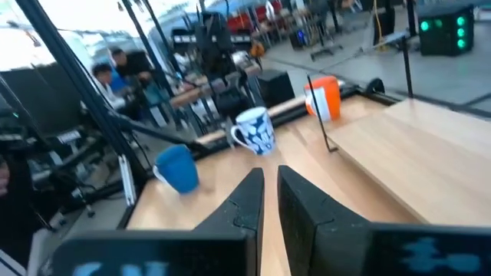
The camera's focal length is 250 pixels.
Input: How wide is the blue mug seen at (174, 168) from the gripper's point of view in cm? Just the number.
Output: 10.3
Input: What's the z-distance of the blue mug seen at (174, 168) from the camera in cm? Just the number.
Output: 59.2
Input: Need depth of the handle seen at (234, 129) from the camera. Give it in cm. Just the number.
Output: 63.6
